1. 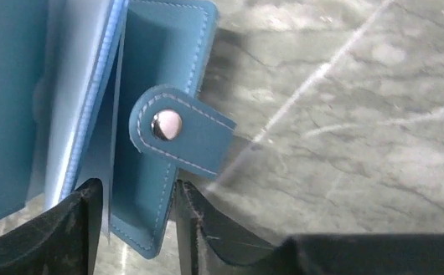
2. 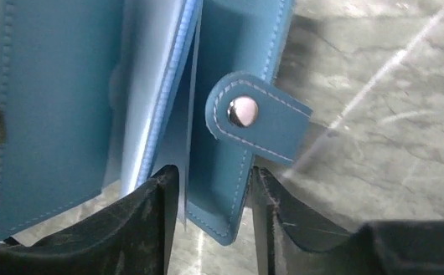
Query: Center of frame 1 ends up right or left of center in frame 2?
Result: Right
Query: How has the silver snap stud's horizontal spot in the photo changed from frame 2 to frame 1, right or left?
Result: Left
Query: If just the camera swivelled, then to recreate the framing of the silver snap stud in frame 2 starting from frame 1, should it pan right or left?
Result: Left
